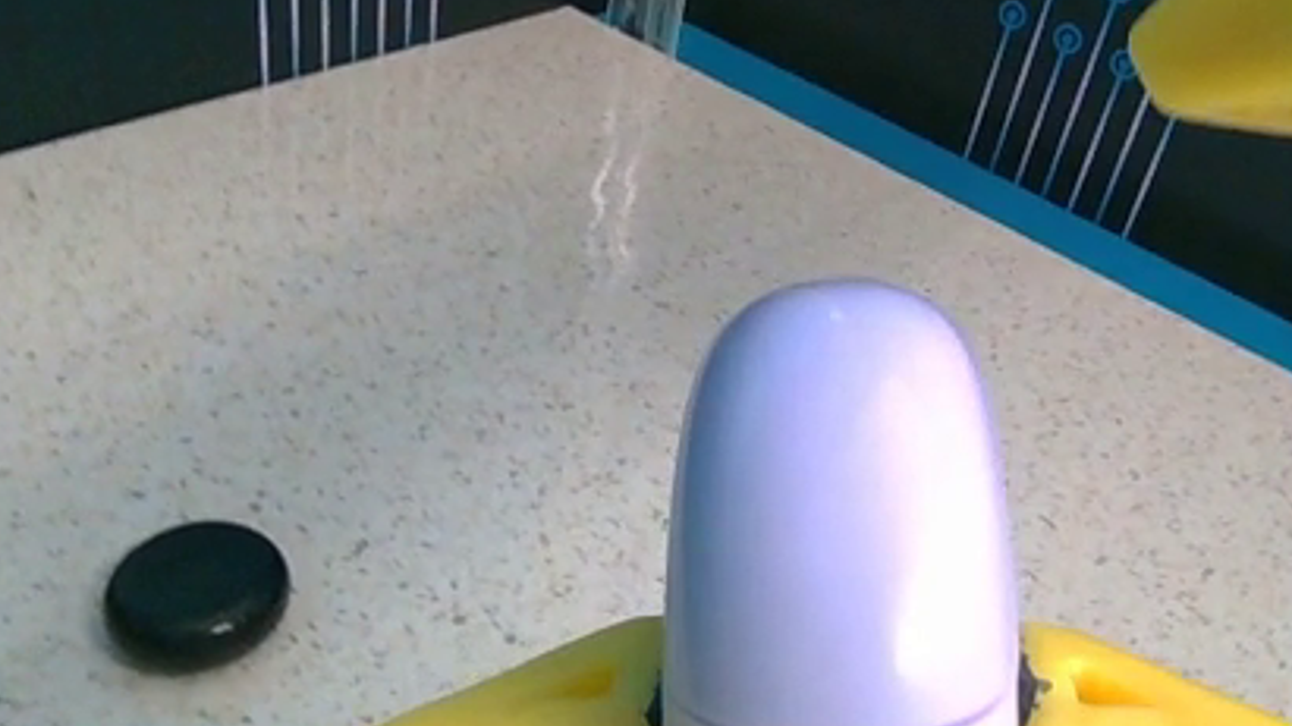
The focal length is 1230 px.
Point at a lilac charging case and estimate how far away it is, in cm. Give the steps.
Position in the image: (834, 598)
Endpoints: (664, 644), (1020, 644)
Size in pixels = 1020 - 664 = 356 px
Actual size ≈ 1.9 cm
Distance = focal length × actual size / size in pixels = 1230 × 1.9 / 356 = 6.6 cm
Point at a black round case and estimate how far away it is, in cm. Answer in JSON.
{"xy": [193, 592], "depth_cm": 34.8}
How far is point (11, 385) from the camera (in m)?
0.424
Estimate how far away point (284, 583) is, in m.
0.362
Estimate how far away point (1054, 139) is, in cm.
73.2
